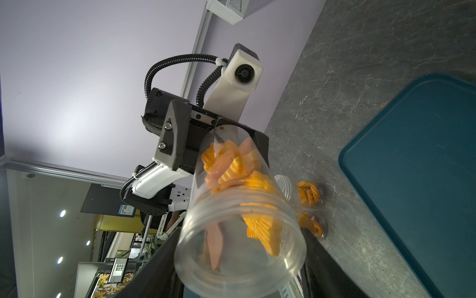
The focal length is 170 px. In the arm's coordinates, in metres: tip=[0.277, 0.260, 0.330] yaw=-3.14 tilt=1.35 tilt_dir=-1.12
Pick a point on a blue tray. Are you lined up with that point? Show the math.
Blue tray: at (407, 163)
Going straight down, the gripper lands at: (460, 258)
Gap right in the image ≈ 0.005 m (measured parallel to the ground, though from here the point appears left of the landing spot)
Gap up in the image ≈ 0.130 m
Image right, in the arm's axes = (cos(yaw), sin(yaw)) = (cos(-3.14), sin(-3.14)) = (-1.000, -0.002)
Image up, in the arm's axes = (-sin(yaw), cos(yaw)) = (0.002, -1.000)
Move = gap right · image right + gap up · image up = 0.005 · (-1.000, -0.002) + 0.130 · (0.002, -1.000) = (-0.005, -0.130) m
Target = tip + move = (0.277, 0.260) + (-0.005, -0.130) = (0.272, 0.130) m
Distance to move = √((-0.005)² + (-0.130)²) = 0.130 m
Lined up (within 0.02 m)? 0.130 ≥ 0.02, so no
